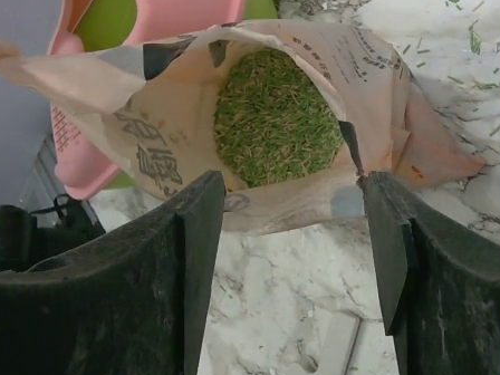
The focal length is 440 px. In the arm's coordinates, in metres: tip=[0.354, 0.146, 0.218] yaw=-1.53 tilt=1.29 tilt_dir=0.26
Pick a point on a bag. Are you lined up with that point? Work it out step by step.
Bag: at (133, 83)
Spot straight below the gripper: (484, 224)
Offset right in the image ≈ -0.067 m
Offset up in the image ≈ 0.045 m
Image right, in the arm's axes = (cos(yaw), sin(yaw)) = (cos(-1.53), sin(-1.53)) = (0.041, -0.999)
Image up, in the arm's axes = (-sin(yaw), cos(yaw)) = (0.999, 0.041)
Move = offset right · image right + offset up · image up = -0.067 · (0.041, -0.999) + 0.045 · (0.999, 0.041) = (0.042, 0.069) m
Goal = tip + move = (0.354, 0.146) + (0.042, 0.069) = (0.396, 0.215) m
Length of the move = √(0.042² + 0.069²) = 0.081 m
Lined up (within 0.02 m)? 0.081 ≥ 0.02, so no
